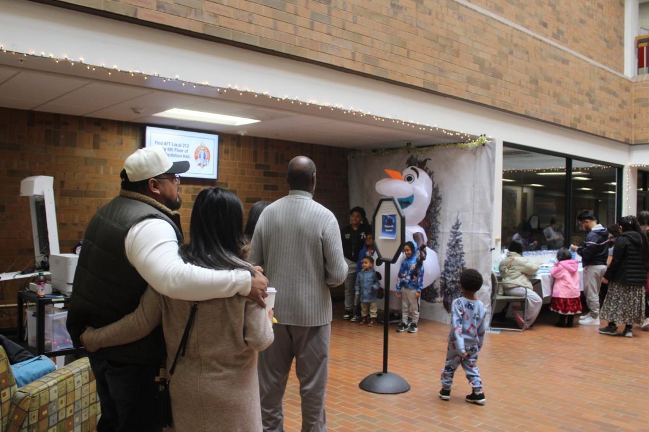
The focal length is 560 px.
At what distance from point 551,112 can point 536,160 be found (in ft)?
2.67

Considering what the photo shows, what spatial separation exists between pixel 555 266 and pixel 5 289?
24.1 ft

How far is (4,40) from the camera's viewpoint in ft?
12.8

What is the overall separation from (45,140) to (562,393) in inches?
237

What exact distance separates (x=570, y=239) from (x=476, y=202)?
338 centimetres

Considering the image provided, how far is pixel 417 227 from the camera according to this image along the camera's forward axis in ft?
26.8

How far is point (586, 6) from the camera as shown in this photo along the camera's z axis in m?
10.5

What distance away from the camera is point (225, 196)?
210cm

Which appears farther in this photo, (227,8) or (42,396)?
(227,8)

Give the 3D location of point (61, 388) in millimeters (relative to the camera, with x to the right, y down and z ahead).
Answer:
(-1435, 939, 3044)

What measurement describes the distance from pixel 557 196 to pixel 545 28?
292cm

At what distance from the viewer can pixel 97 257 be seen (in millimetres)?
2045

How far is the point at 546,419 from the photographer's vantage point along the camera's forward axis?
4416mm

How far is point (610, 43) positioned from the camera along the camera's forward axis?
1119 cm

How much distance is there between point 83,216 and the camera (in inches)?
266

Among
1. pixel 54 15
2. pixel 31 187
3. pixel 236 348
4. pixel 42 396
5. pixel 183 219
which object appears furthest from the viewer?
pixel 183 219

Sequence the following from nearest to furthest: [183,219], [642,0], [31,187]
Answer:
[31,187], [183,219], [642,0]

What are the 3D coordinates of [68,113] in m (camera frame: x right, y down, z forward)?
(-2.97, -1.19, 6.47)

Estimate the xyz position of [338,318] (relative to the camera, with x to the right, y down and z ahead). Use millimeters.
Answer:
(212, 1558, 8576)

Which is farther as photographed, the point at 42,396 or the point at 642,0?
the point at 642,0

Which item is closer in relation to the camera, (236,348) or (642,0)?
(236,348)

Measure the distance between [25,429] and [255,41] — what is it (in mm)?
3693

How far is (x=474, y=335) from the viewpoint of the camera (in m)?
4.66
